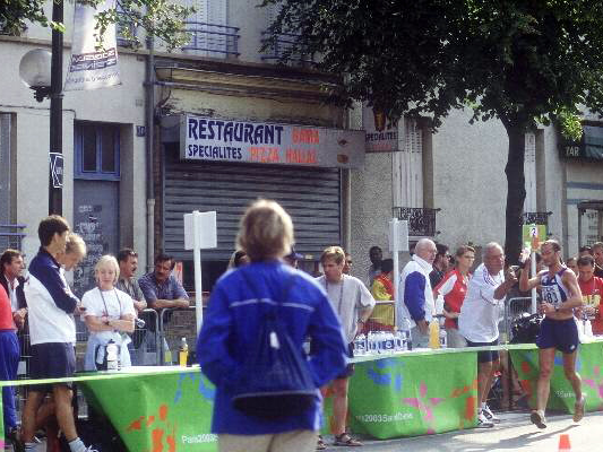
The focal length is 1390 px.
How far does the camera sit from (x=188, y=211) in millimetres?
22534

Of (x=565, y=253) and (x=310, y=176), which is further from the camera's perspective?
(x=565, y=253)

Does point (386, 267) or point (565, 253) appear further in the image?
point (565, 253)

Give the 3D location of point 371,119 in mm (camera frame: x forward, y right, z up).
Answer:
(24677, 1243, 1895)

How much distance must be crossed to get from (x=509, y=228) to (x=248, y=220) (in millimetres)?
18007

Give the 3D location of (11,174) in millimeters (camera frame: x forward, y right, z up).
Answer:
(20369, -4228, 751)

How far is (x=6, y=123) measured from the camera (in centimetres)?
2035

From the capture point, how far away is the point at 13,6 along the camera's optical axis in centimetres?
1410

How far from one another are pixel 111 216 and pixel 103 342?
10.4 meters

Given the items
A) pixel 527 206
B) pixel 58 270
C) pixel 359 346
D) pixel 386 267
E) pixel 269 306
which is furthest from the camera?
pixel 527 206

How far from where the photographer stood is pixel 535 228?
19049mm

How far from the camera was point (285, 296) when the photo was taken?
6087mm

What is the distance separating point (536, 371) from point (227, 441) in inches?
383

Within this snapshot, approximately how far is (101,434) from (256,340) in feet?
18.5

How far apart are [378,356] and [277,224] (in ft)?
23.7

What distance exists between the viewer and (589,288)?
17.1 m

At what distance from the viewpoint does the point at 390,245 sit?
637 inches

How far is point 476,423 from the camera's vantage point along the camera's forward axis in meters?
14.2

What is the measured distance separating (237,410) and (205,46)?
17.4 meters

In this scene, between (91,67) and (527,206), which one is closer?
(91,67)

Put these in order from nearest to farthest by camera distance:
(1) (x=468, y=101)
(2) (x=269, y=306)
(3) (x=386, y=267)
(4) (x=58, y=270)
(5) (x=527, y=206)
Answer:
(2) (x=269, y=306) < (4) (x=58, y=270) < (3) (x=386, y=267) < (1) (x=468, y=101) < (5) (x=527, y=206)

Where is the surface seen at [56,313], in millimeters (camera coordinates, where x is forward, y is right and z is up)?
(10846, -1909, -682)

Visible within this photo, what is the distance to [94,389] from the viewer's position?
11078mm
